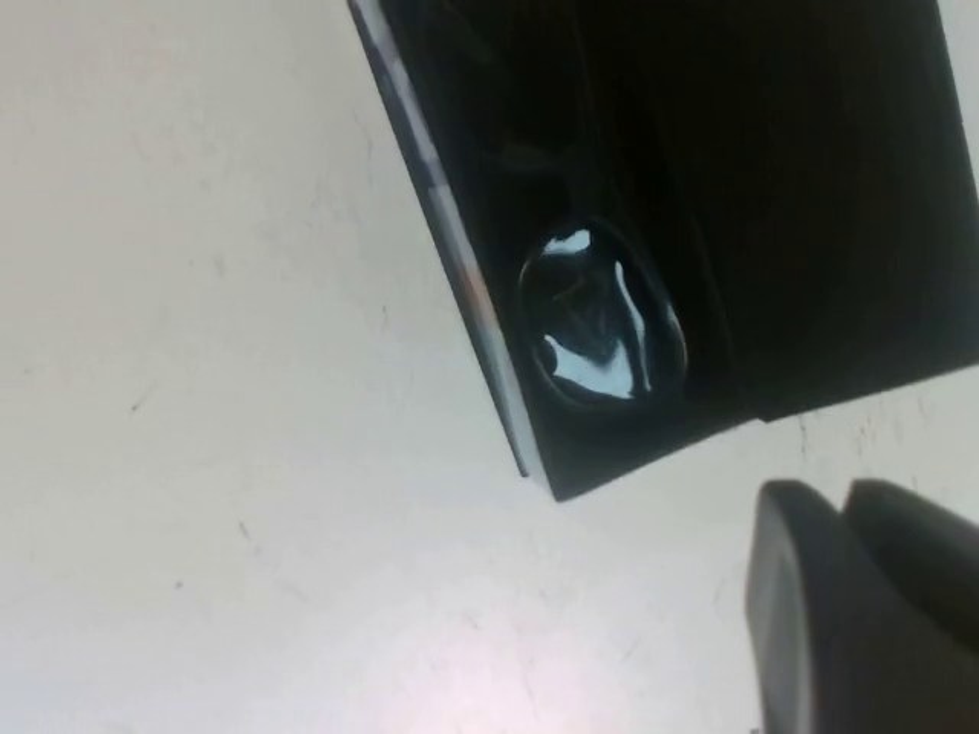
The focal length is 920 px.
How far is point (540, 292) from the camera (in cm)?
24.5
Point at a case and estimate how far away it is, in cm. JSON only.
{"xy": [826, 184], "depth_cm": 24.1}
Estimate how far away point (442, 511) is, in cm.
28.3
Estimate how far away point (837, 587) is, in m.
0.092
